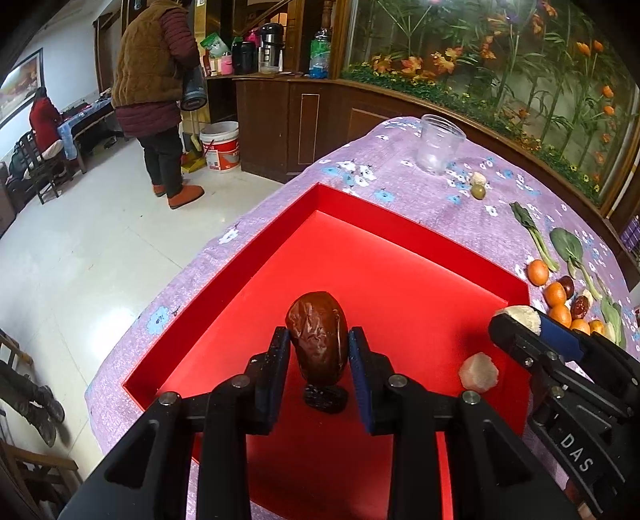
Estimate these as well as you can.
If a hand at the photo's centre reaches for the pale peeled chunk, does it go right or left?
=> Right.
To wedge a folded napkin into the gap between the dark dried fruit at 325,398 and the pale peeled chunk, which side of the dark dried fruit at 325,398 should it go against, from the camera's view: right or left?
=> Right.
